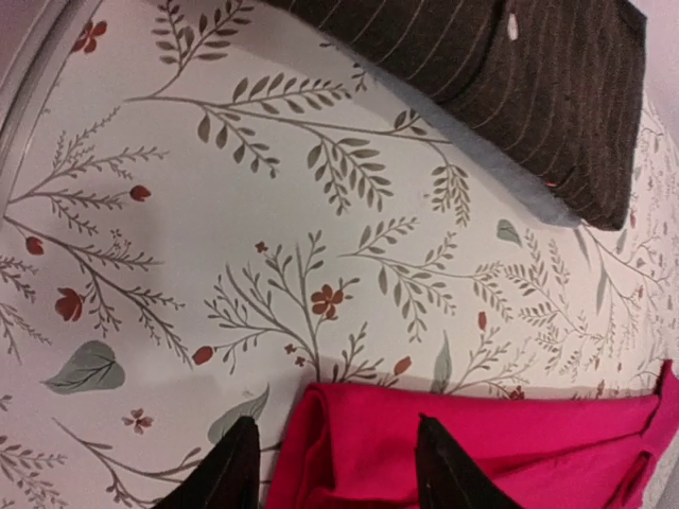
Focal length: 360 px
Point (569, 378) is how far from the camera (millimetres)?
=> 210 mm
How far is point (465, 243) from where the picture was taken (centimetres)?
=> 16.5 cm
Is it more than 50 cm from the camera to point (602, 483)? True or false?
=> False
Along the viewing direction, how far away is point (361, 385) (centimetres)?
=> 13.7 cm
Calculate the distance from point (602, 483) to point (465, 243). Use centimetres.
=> 34.9 cm
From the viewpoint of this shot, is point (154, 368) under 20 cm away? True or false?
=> True
